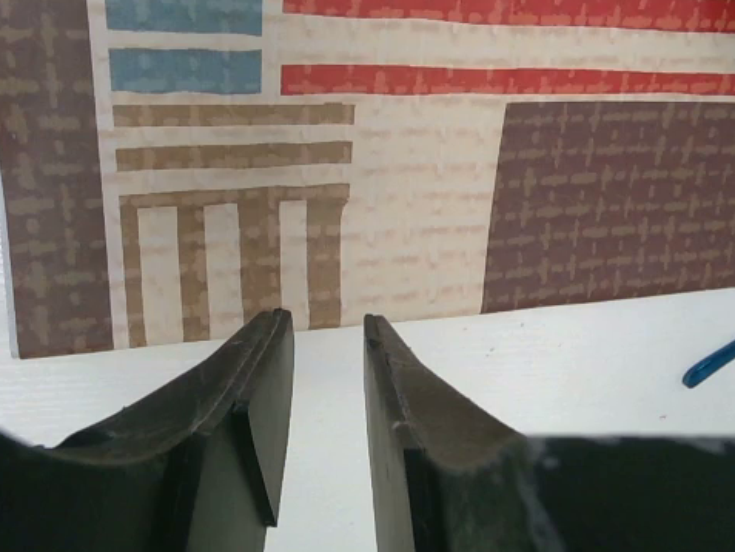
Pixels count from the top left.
Which is closest to the camera between the point at column 122, row 39 and the point at column 521, row 25?
the point at column 122, row 39
depth of the point at column 278, row 96
194 millimeters
Does the point at column 19, row 395 lie beyond 500 millimeters of the camera? Write 1 for yes and 0 for no.
0
